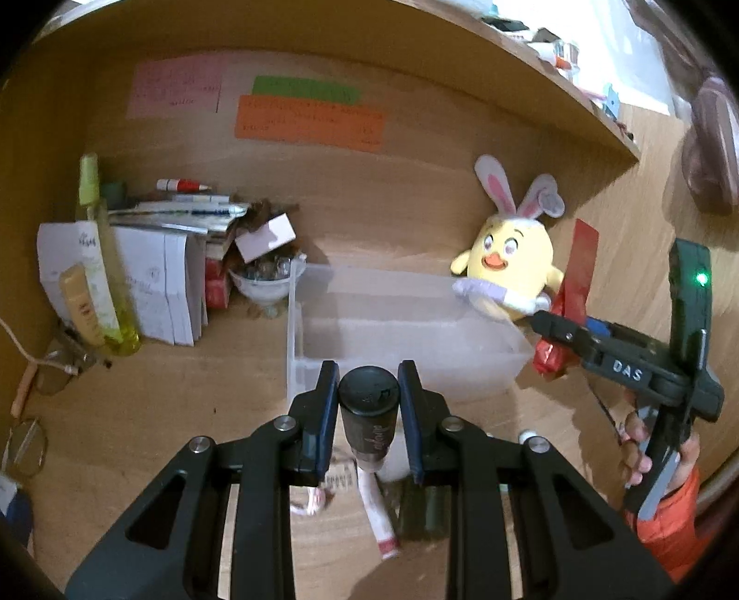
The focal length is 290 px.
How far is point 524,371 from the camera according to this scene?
1.177ft

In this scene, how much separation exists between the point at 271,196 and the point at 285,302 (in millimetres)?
152

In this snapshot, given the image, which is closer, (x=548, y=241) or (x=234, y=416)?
(x=234, y=416)

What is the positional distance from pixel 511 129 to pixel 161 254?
1.790ft

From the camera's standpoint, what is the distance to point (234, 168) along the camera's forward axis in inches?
12.90

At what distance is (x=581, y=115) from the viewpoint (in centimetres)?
21.5

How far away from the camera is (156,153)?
10.70 inches

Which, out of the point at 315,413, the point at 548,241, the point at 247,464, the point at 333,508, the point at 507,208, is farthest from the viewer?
the point at 507,208

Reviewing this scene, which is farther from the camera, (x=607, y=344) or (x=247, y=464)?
(x=607, y=344)

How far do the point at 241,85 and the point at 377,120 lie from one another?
19.6 centimetres

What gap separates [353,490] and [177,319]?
0.788 feet

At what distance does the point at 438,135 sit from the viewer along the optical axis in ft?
1.249

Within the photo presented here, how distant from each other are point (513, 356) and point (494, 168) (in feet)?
1.034

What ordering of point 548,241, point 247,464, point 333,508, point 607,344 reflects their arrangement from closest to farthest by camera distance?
point 247,464 < point 607,344 < point 333,508 < point 548,241

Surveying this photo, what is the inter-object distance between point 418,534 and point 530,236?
1.363ft

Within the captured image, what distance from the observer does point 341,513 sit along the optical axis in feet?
0.569

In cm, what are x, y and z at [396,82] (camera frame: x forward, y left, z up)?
(31.8, -3.9, 30.7)

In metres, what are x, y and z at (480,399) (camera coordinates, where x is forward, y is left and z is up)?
(0.302, -0.130, -0.117)

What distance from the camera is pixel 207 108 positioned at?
0.266m

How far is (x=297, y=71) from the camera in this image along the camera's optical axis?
276 millimetres

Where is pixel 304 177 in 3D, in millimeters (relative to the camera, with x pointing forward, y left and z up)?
(368, 92, 171)

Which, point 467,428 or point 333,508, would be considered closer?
point 467,428

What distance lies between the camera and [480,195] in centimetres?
46.0
